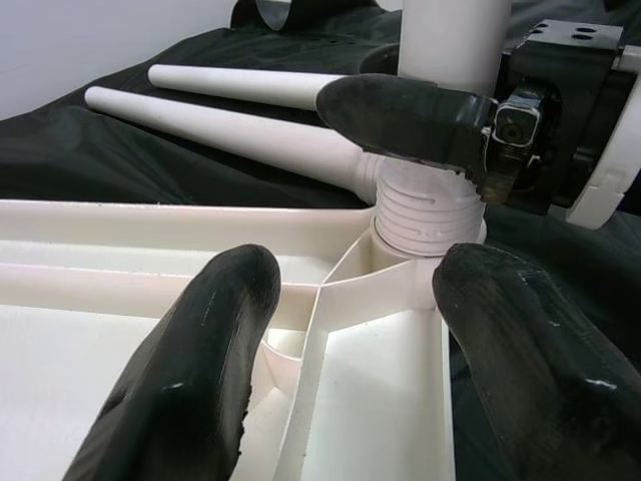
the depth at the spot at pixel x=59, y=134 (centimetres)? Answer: Approximately 42.9 cm.
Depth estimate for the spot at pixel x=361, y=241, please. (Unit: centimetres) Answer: Approximately 20.4 cm.
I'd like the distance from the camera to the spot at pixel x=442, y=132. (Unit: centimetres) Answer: Approximately 13.5 cm.
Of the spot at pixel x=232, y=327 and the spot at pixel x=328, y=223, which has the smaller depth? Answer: The spot at pixel x=232, y=327.
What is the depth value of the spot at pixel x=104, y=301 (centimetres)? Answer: Approximately 22.1 cm.
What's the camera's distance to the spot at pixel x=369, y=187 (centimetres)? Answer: Approximately 26.9 cm.
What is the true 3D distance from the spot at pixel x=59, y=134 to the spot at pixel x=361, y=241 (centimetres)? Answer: Approximately 39.6 cm.
